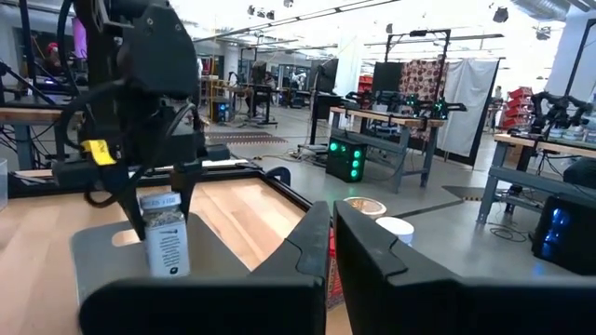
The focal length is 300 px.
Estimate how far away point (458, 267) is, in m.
2.19
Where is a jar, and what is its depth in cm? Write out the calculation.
Pixel: (169, 247)
Edges: (146, 237), (186, 232)
Size in the image = √((186 - 146)² + (237 - 232)²) = 40 px
True size ≈ 4.2 cm
Depth = focal length · true size / size in the image = 300 · 4.2 / 40 = 31.5 cm
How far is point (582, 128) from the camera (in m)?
2.50
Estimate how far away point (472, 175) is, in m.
4.80
